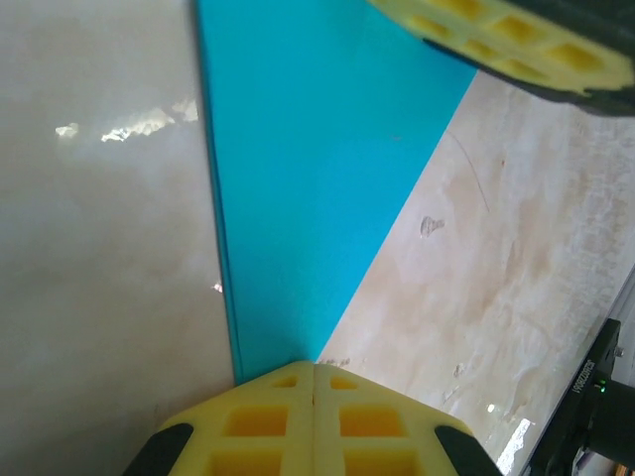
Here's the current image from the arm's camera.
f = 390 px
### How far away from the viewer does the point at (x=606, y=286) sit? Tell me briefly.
Estimated at 0.348 metres.

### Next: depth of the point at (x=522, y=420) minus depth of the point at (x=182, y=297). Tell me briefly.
Approximately 0.172 metres.

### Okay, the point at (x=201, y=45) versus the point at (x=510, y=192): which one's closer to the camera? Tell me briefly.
Should be the point at (x=201, y=45).

